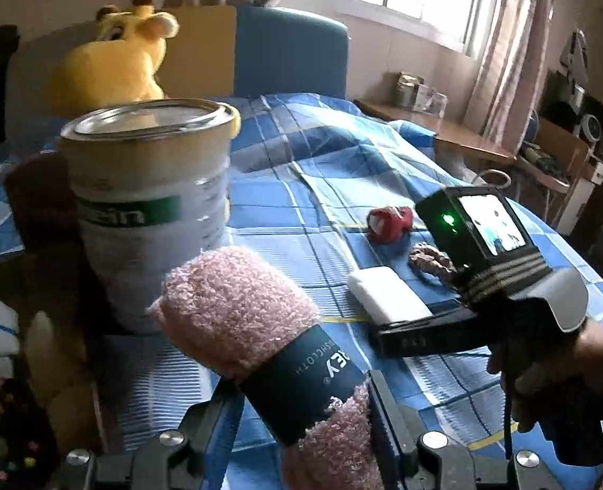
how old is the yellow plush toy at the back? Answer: Can't tell its age from the photo.
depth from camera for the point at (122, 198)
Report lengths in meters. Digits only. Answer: 0.172
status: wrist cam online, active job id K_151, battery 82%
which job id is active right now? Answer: The active job id is K_151.
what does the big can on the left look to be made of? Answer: metal
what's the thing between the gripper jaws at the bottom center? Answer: It's a rolled-up fluffy cloth with a dark paper band around it.
